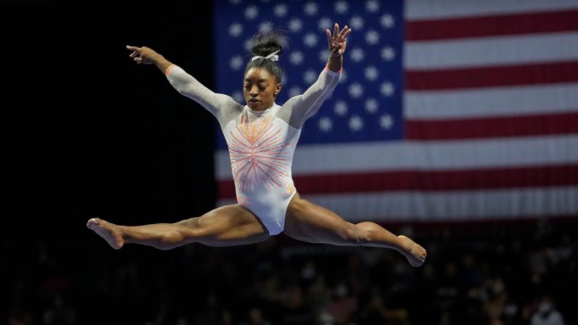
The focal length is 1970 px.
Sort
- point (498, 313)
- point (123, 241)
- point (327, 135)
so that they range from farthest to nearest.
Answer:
1. point (327, 135)
2. point (498, 313)
3. point (123, 241)

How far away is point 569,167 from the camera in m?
22.5

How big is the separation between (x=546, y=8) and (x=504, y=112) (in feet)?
4.28

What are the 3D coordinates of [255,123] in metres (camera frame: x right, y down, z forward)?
(-0.21, -0.24, 12.08)

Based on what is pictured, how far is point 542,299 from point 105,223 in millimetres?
9417

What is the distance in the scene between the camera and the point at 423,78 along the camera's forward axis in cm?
2292

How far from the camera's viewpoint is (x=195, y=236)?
11562 millimetres

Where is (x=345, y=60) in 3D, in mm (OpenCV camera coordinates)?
(670, -1204, 23187)

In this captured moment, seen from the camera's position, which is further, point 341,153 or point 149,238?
point 341,153

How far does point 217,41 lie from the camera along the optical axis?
23.8m

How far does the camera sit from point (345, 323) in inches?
800

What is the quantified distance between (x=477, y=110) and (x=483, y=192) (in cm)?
97

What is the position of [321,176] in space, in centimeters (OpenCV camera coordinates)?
(39, 17, 2328)

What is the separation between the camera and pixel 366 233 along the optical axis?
12.1 metres

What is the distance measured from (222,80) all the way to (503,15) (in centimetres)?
352

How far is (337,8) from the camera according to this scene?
23.3 metres

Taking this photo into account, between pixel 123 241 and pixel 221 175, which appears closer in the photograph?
pixel 123 241

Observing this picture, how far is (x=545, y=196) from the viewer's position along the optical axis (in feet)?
74.5

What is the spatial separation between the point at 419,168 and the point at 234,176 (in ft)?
36.2

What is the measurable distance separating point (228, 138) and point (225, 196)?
37.7 ft

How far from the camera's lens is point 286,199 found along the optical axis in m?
12.0

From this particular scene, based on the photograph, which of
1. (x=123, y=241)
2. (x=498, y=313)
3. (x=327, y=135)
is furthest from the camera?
(x=327, y=135)

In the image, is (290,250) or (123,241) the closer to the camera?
(123,241)
